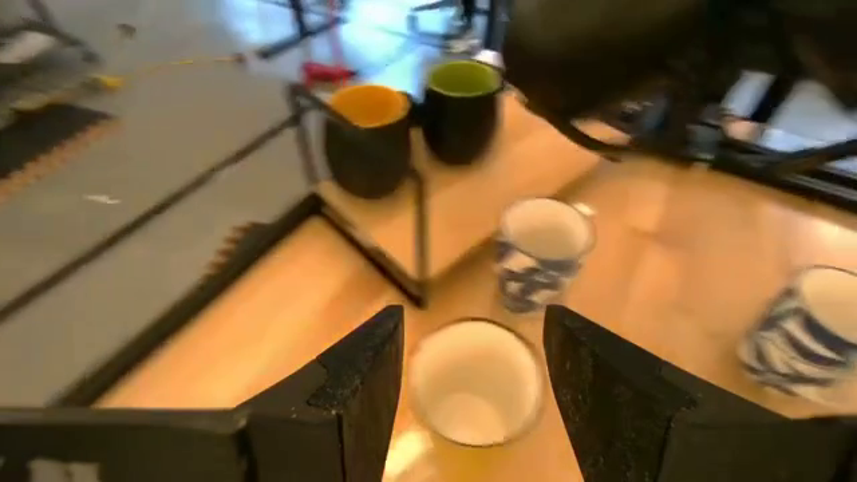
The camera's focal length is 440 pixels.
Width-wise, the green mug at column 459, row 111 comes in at 9.6 centimetres.
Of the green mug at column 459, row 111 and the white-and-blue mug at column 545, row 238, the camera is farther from the green mug.
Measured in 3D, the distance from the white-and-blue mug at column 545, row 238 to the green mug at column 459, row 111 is 18.5 centimetres.
